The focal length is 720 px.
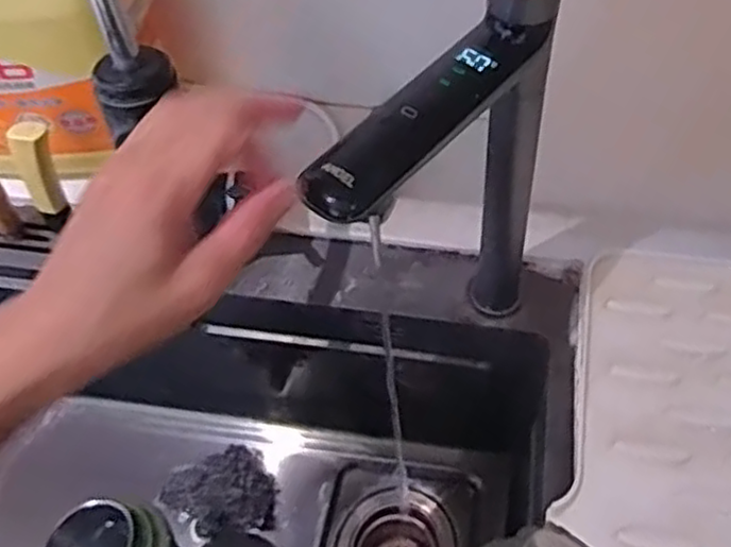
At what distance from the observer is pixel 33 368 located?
293 mm

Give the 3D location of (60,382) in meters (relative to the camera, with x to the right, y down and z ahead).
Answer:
(-0.110, 0.036, 0.298)

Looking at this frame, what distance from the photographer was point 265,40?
2.313 ft

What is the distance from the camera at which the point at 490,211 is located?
52.4cm

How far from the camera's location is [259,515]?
73.0cm

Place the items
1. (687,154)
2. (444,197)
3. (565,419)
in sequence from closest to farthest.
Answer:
(565,419)
(687,154)
(444,197)

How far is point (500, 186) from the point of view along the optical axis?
1.646 ft

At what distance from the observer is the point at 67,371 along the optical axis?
0.296m

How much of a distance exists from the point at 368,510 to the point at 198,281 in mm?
513

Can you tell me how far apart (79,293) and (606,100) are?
0.492 meters

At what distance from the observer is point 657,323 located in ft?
1.872

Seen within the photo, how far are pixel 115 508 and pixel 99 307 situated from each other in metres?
0.322

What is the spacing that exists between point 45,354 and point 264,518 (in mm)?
480

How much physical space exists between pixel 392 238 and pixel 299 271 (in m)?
0.087

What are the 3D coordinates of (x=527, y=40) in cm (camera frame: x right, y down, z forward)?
(9.3, -13.4, 38.8)

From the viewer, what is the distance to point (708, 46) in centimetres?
57.1

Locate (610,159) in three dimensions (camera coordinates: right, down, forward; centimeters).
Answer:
(22.5, -10.5, 62.8)

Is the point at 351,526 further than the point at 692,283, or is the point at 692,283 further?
the point at 351,526

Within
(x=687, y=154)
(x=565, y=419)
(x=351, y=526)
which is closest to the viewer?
(x=565, y=419)

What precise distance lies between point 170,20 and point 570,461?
1.698 ft

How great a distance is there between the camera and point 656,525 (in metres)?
0.488

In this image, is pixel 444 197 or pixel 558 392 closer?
pixel 558 392

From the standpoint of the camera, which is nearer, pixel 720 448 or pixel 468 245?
pixel 720 448
